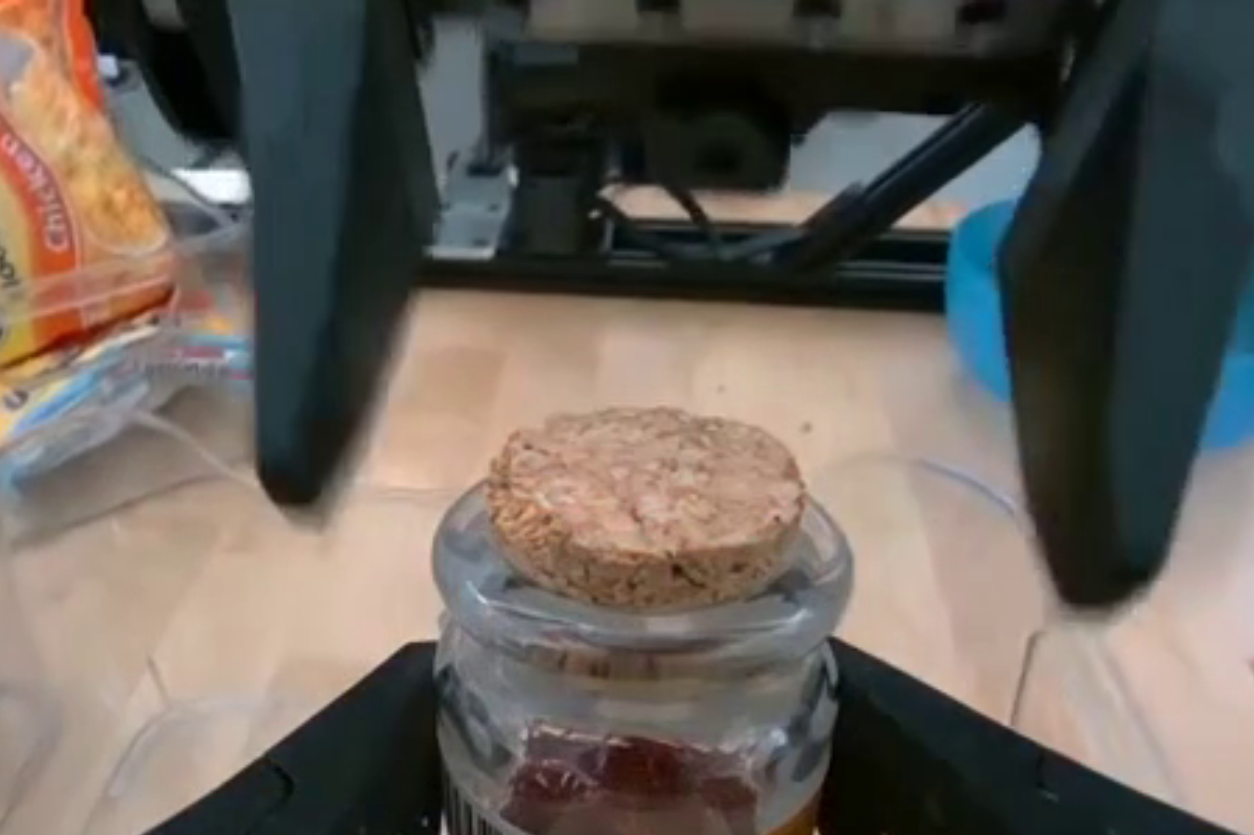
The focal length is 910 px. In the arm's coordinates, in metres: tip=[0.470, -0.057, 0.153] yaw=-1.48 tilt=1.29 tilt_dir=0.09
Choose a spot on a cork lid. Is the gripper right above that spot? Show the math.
Cork lid: at (646, 504)
Going straight down, the gripper lands at: (613, 669)
Error right in the image ~ -0.001 m
Error up in the image ~ -0.015 m (measured parallel to the ground, though from here the point appears above the landing spot)
Image right, in the arm's axes = (cos(yaw), sin(yaw)) = (cos(-1.48), sin(-1.48)) = (0.091, -0.996)
Image up, in the arm's axes = (-sin(yaw), cos(yaw)) = (0.996, 0.091)
Move = error right * image right + error up * image up = -0.001 * (0.091, -0.996) + (-0.015) * (0.996, 0.091) = (-0.015, 0.000) m
Target = tip + move = (0.470, -0.057) + (-0.015, 0.000) = (0.455, -0.057) m
Distance to move = sqrt((-0.015)**2 + 0.000**2) = 0.015 m
Lined up (within 0.02 m)? 0.015 < 0.02, so yes
